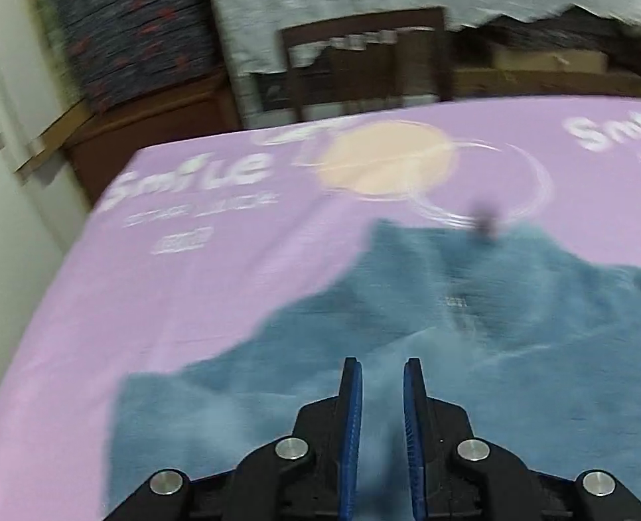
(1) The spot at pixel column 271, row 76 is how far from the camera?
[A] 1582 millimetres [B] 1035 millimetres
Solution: [B]
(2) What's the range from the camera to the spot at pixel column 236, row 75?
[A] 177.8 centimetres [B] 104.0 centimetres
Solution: [B]
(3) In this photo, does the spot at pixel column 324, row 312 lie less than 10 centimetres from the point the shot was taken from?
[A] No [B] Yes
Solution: [A]
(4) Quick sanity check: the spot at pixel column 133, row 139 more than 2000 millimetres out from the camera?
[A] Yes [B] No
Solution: [B]
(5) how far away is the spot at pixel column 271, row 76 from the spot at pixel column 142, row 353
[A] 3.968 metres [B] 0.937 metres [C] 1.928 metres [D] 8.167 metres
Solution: [B]
